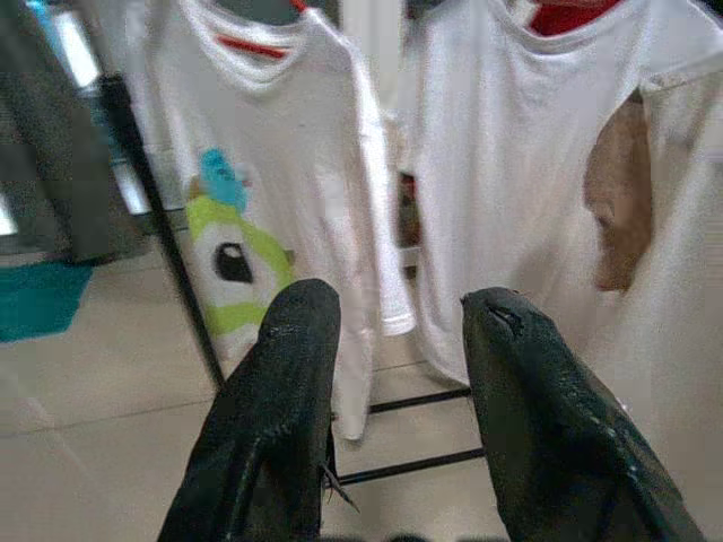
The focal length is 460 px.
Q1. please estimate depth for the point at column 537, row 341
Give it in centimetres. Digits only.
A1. 7.2

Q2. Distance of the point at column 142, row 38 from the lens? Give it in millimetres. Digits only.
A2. 514

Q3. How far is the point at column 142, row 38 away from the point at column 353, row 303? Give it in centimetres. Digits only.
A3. 38.4

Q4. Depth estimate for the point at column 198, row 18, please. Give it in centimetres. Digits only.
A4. 45.2

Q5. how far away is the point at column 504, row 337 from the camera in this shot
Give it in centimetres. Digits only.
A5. 7.7

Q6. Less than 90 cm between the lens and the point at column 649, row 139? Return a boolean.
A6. true

